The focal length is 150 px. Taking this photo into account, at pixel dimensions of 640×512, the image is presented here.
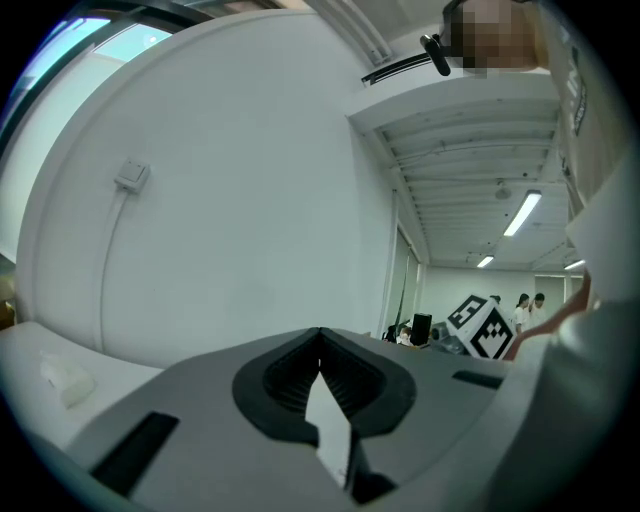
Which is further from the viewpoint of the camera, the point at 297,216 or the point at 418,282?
the point at 418,282

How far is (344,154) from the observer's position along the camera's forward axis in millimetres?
934

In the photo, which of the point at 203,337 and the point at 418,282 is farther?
the point at 418,282

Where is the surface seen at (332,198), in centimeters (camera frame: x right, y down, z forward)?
(7.4, -32.7, 84.5)

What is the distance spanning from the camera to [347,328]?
1.008 metres

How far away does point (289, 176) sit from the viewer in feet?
2.037

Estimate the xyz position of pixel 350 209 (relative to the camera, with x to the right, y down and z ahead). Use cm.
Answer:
(20.8, -30.7, 99.0)

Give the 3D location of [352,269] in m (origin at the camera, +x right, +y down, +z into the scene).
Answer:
(0.225, 0.103, 1.021)

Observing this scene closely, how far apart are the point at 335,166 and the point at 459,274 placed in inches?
198.23

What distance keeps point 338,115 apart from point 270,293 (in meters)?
1.274

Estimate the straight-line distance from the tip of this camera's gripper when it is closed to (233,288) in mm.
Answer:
475

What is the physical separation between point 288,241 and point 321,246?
209mm

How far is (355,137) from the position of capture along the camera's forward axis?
3.463ft

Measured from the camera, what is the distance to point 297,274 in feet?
2.208

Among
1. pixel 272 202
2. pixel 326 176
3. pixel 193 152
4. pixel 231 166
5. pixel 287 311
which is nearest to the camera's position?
pixel 193 152

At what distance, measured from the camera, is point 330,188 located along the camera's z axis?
2.724ft

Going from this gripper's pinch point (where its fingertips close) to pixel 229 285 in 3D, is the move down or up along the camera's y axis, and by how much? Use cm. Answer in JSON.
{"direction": "down", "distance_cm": 5.1}

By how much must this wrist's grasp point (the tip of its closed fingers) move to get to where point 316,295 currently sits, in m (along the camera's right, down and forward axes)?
(-0.025, 0.160, 0.657)

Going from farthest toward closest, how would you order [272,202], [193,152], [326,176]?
[326,176]
[272,202]
[193,152]

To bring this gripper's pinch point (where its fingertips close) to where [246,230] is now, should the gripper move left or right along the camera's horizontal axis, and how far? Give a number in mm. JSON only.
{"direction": "left", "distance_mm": 268}

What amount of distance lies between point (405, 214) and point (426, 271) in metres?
2.989

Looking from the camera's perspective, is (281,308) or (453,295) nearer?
(281,308)

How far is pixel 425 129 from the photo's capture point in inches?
40.31

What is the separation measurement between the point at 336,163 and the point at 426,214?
91.16 inches

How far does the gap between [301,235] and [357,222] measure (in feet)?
1.764

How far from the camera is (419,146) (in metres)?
1.231

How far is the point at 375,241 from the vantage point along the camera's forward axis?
51.49 inches
